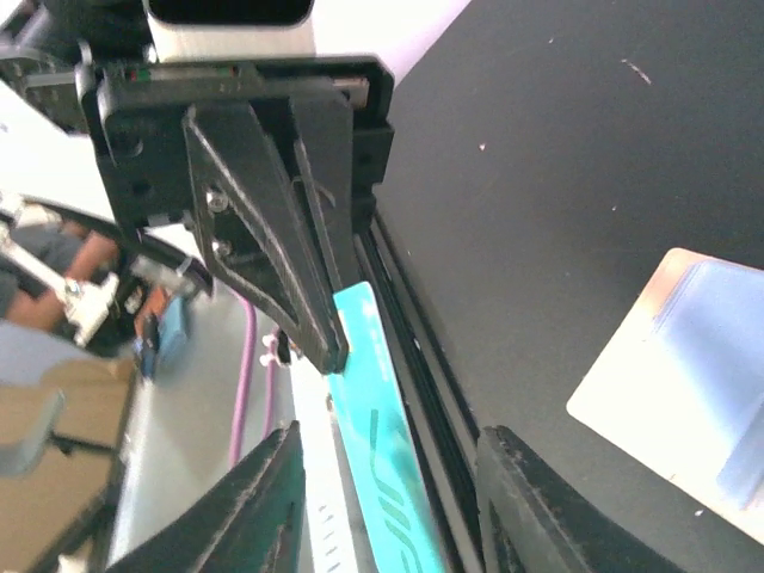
Query: What is the Euclidean distance from the gripper fingertips to the teal credit card?
A. 4 centimetres
B. 2 centimetres
Result: B. 2 centimetres
